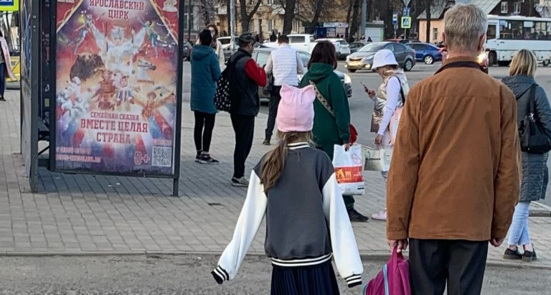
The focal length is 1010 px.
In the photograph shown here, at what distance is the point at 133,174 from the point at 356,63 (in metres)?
39.4

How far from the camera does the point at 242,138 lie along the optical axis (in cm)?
1235

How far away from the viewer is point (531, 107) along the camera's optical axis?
8.13m

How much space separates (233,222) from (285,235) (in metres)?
5.29

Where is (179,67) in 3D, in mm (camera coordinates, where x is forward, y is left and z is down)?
(11156, 1043, -869)

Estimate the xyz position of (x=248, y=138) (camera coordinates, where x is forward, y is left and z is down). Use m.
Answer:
(12.35, 0.33, -0.11)

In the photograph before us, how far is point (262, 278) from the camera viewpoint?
757 cm

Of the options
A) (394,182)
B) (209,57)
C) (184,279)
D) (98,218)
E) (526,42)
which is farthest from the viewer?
(526,42)

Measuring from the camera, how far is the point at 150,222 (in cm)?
965

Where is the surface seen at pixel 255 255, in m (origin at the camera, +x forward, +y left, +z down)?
(8.35, 0.16, 0.89)

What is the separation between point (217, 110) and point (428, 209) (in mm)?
9144

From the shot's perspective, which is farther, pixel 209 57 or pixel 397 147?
pixel 209 57

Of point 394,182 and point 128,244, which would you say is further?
point 128,244

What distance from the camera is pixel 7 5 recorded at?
71.1 feet

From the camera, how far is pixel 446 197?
4363 mm

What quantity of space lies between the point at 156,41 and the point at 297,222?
6733mm

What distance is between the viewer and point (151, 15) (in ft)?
35.7

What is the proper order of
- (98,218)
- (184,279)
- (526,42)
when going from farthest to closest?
(526,42) > (98,218) > (184,279)

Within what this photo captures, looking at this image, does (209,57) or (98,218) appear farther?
(209,57)

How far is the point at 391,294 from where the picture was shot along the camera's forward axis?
14.7 feet

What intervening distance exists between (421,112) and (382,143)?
18.2ft

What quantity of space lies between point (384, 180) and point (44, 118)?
442cm

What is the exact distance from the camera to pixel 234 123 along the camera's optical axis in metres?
12.6
